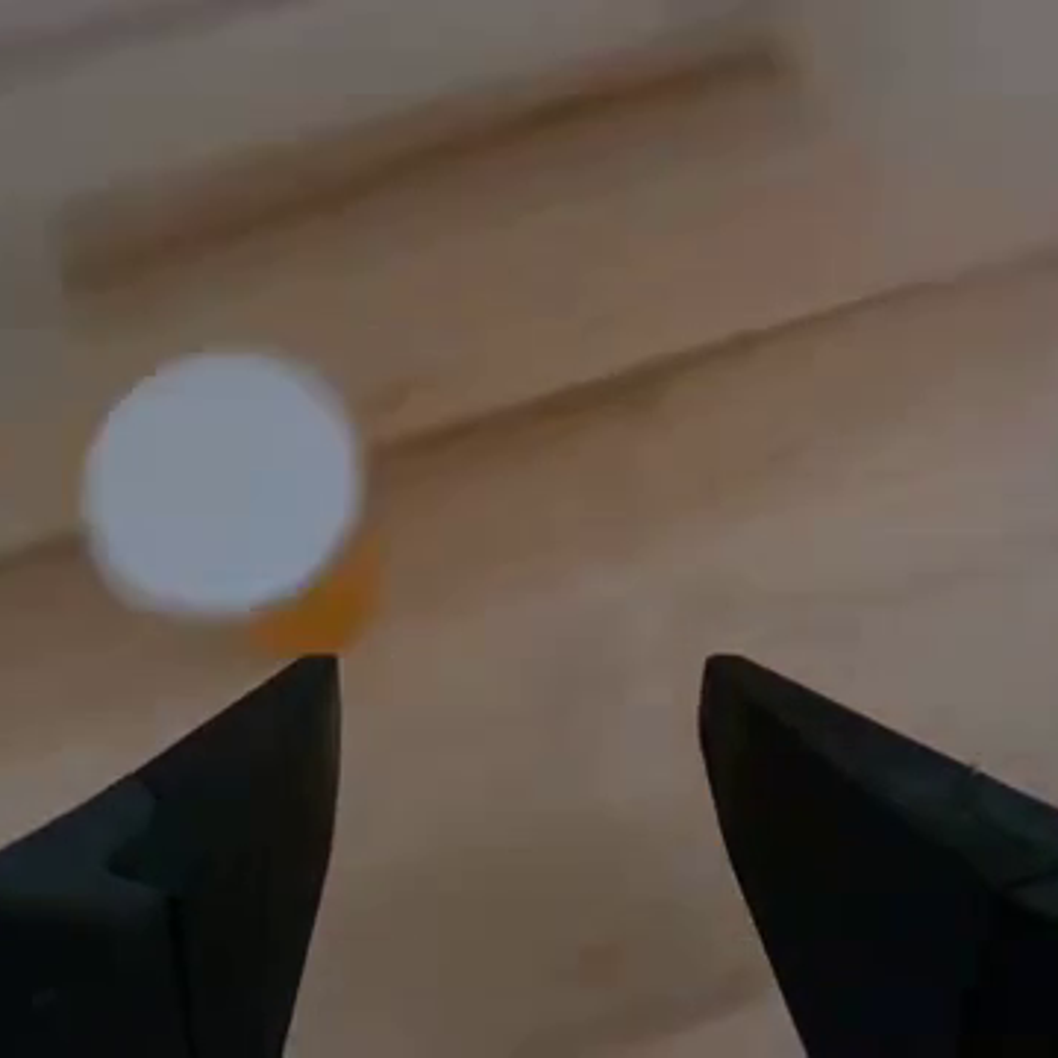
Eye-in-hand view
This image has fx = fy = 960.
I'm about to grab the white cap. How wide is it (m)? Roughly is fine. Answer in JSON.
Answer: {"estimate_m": 0.05}
